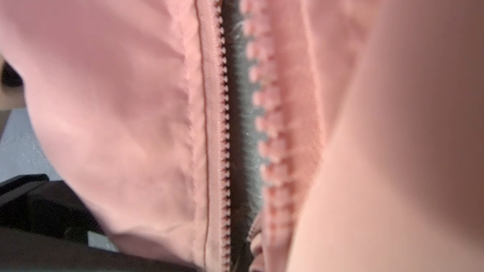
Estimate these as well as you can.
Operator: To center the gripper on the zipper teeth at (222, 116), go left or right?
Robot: Left.
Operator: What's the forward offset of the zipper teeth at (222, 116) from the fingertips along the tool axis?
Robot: 14 millimetres.
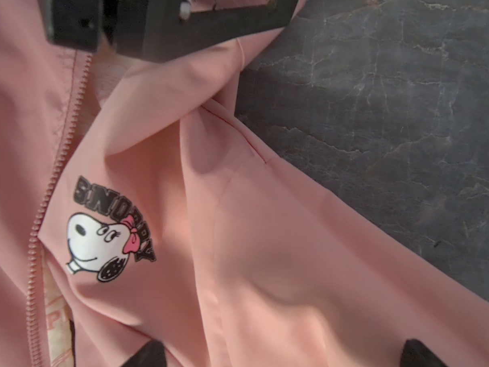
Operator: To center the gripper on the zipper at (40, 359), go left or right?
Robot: Left.
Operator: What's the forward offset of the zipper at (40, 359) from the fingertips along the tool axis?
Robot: 59 millimetres.
